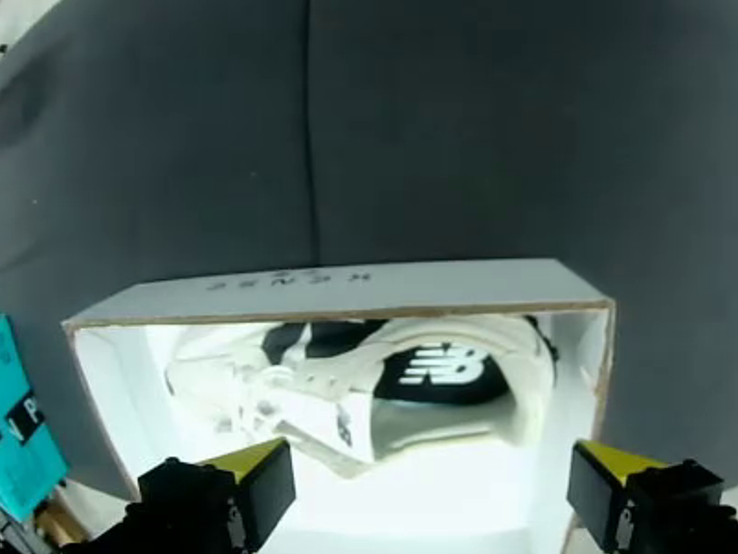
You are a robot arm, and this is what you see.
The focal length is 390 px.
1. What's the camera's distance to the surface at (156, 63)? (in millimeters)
About 277 millimeters.
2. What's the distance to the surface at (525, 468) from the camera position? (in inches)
Roughly 11.8 inches.
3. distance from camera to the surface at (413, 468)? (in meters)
Close to 0.317 meters.
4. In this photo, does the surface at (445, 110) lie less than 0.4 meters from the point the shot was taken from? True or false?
true
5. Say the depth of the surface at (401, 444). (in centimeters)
19.4 centimeters, roughly.
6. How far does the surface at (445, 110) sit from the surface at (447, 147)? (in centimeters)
2.7 centimeters or so.
